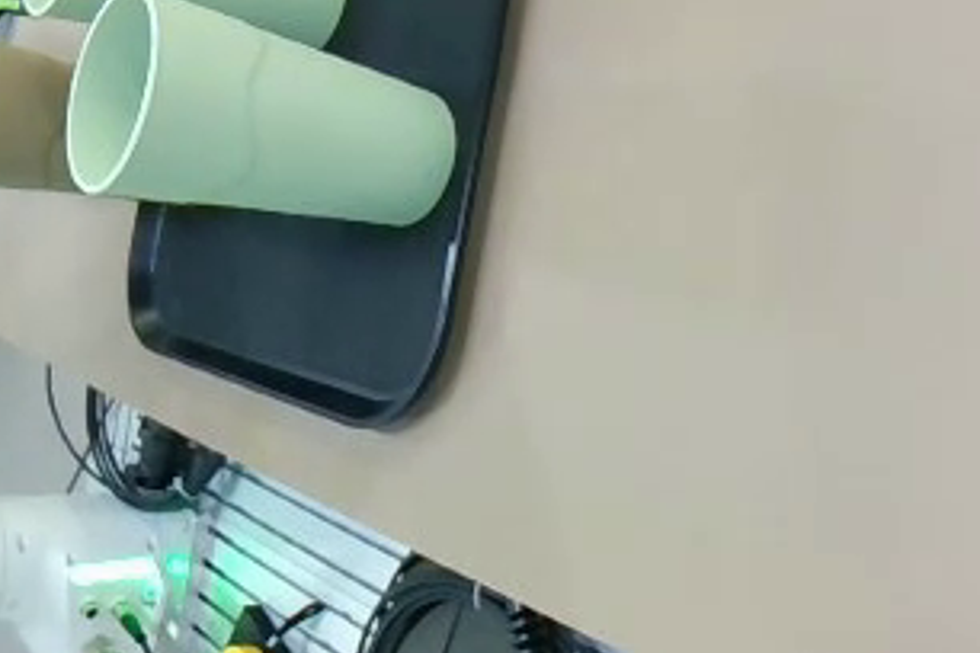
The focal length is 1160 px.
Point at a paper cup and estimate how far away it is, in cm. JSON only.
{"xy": [196, 107], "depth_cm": 43.2}
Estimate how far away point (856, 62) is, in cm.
36.9
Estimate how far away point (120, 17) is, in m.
0.460
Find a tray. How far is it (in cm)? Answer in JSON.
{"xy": [325, 315], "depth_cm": 59.9}
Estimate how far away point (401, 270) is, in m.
0.553
